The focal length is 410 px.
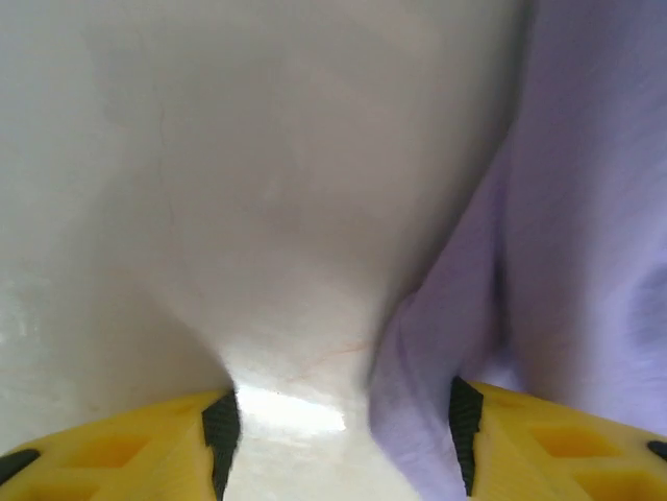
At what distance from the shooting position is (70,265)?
0.071 m

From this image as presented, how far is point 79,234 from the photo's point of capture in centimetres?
7.0

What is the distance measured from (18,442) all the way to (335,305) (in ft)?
0.221

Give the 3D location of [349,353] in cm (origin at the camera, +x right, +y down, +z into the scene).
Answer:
(0.4, 2.4, 9.5)

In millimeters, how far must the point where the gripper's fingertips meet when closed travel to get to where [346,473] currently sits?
28

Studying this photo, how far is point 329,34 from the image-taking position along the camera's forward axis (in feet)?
0.231

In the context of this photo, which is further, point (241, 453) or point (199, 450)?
point (241, 453)

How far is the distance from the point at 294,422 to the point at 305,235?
46 mm

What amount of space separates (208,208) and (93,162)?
0.064 ft

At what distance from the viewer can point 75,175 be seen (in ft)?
0.218

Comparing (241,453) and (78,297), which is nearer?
(78,297)

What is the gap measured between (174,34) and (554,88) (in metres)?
0.066

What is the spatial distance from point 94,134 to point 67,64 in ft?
0.034

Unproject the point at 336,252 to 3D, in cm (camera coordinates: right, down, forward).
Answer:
(0.0, 0.0, 8.5)

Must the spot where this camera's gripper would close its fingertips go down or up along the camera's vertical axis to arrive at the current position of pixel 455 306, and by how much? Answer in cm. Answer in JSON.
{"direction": "up", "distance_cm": 2.3}

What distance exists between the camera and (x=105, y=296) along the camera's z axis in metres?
0.074

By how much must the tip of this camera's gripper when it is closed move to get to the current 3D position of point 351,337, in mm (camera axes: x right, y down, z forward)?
(2, -15, 0)

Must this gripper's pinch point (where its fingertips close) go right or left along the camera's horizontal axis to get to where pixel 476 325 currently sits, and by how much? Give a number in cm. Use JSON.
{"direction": "right", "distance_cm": 2.9}

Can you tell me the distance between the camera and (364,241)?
0.283 feet

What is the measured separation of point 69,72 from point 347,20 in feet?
0.149

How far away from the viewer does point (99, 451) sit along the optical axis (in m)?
0.068

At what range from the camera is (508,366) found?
0.093m

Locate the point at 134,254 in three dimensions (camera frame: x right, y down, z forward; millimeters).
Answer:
(-36, 1, 73)

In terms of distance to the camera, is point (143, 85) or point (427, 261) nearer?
point (143, 85)

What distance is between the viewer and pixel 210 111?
6.9 cm
